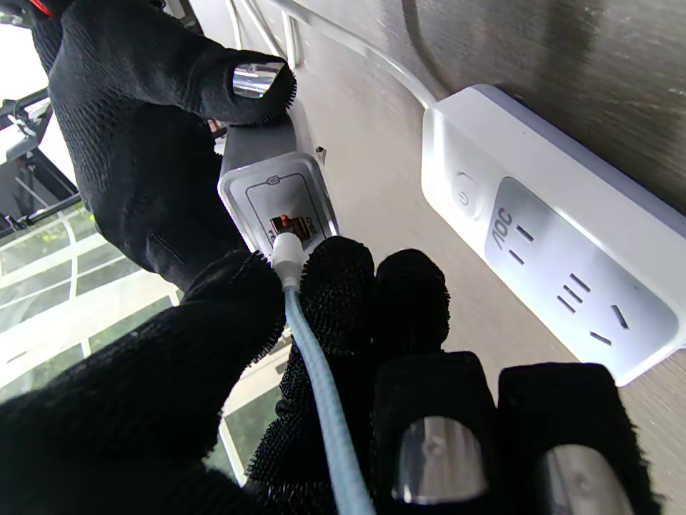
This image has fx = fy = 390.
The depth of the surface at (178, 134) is 17.6 centimetres.
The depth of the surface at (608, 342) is 10.5 centimetres.
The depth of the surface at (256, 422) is 59.3 centimetres.
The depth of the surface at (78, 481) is 5.4 centimetres.
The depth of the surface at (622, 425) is 5.8 centimetres.
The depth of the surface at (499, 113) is 12.9 centimetres.
